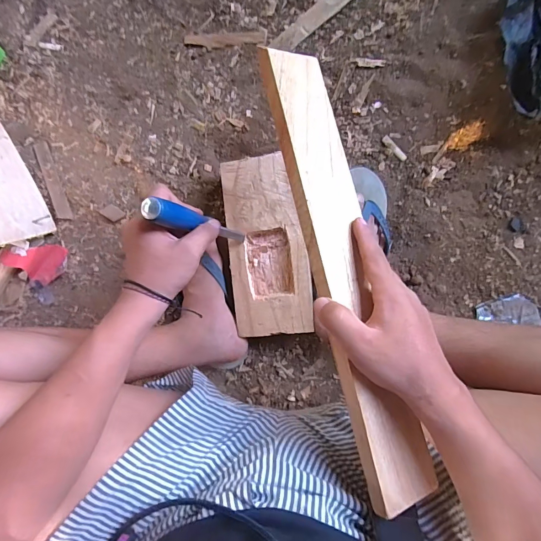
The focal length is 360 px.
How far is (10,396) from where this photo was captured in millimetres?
334

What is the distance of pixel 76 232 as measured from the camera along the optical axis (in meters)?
0.617

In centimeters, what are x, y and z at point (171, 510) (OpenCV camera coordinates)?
(-9.0, 21.7, 32.9)

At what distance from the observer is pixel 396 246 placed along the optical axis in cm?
59.4

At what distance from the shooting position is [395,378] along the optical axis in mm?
274

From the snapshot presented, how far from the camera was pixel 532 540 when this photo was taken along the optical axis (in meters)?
0.254

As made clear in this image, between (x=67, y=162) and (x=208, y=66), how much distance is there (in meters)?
0.283

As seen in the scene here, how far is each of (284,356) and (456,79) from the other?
1.690ft

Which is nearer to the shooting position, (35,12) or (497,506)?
(497,506)

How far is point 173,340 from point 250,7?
535mm

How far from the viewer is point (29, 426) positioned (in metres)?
0.285

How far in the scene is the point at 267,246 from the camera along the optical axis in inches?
21.91

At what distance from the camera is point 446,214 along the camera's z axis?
57.9 centimetres

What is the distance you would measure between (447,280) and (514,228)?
0.127 metres

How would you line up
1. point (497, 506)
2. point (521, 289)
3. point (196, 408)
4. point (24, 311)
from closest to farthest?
point (497, 506), point (196, 408), point (521, 289), point (24, 311)

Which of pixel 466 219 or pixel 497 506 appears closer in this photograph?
pixel 497 506

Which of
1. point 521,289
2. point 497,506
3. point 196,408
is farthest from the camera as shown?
point 521,289

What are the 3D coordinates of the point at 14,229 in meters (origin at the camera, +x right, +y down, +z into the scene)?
(-0.376, -0.061, 0.534)

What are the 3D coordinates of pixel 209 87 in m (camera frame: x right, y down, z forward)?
(-0.100, -0.298, 0.594)

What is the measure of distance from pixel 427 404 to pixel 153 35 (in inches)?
25.74

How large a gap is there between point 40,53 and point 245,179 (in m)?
0.409

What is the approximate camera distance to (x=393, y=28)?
562 mm

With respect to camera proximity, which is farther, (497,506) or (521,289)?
(521,289)
